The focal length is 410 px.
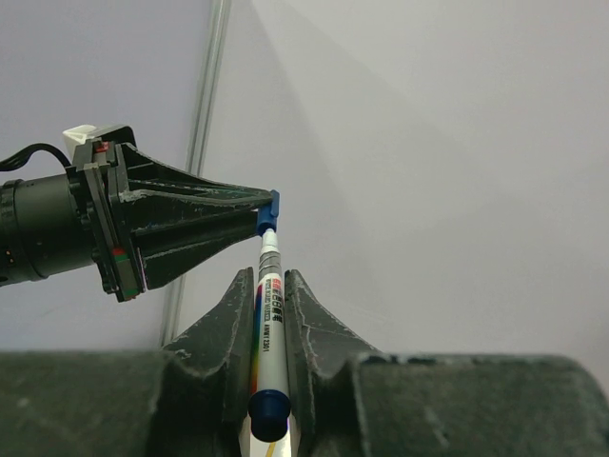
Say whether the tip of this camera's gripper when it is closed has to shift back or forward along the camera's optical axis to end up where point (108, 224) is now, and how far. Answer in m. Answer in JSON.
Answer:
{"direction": "forward", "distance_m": 0.056}

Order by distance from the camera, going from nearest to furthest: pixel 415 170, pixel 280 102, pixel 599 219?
pixel 599 219 < pixel 415 170 < pixel 280 102

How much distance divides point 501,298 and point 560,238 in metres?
0.129

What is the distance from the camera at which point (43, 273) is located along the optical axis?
0.737ft

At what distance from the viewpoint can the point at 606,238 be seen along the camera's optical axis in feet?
2.107

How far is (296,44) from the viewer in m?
0.843

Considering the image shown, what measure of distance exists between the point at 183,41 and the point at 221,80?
11.6 cm

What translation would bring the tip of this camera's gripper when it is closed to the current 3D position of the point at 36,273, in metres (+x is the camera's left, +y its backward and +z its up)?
(0.139, -0.071, -0.008)

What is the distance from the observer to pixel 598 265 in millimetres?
648

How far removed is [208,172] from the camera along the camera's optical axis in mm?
950

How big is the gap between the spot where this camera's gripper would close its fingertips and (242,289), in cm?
3.2

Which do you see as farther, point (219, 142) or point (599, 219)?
point (219, 142)

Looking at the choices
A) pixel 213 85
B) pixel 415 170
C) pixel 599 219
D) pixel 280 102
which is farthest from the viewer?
pixel 213 85

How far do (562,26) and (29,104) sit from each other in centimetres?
82.0

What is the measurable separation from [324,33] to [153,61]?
340mm

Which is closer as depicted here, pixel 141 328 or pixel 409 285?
pixel 409 285

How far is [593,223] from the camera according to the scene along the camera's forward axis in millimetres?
648

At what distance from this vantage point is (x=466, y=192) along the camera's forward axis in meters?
0.720

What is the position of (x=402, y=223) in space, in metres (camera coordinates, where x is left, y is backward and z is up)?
(-0.177, -0.768, 0.010)

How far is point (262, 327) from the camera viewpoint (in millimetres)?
119

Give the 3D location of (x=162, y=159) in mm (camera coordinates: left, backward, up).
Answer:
(307, -865, 149)

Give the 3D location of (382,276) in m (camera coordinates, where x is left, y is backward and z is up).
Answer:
(-0.144, -0.788, -0.090)

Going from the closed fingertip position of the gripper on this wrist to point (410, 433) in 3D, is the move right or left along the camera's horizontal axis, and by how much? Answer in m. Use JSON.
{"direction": "right", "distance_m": 0.020}

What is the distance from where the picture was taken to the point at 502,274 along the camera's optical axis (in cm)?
70.3

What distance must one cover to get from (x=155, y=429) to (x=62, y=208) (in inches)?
8.40

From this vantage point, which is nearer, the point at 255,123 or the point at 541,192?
the point at 541,192
